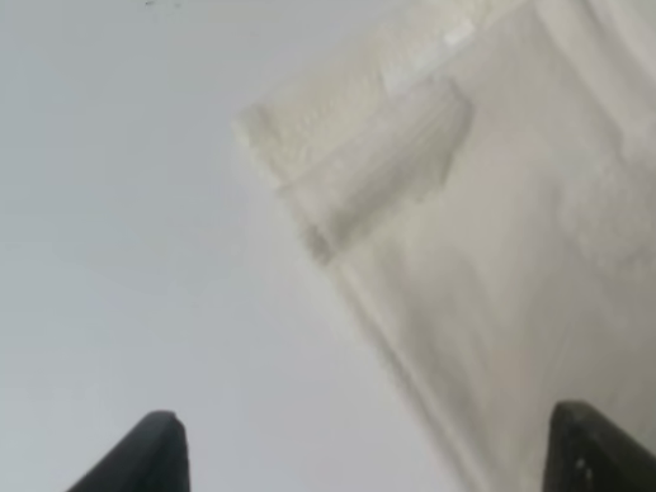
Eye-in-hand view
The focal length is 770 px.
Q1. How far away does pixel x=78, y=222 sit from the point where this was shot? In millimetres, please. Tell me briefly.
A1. Pixel x=78, y=222 lies at roughly 235 mm from the camera.

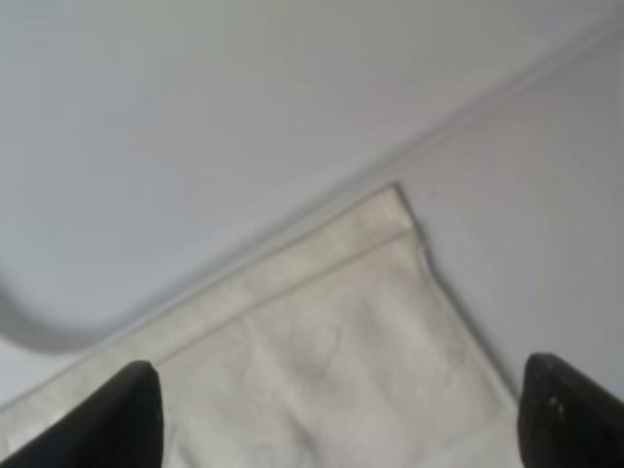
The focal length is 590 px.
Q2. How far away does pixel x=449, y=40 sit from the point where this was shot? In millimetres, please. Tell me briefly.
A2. Pixel x=449, y=40 lies at roughly 274 mm from the camera.

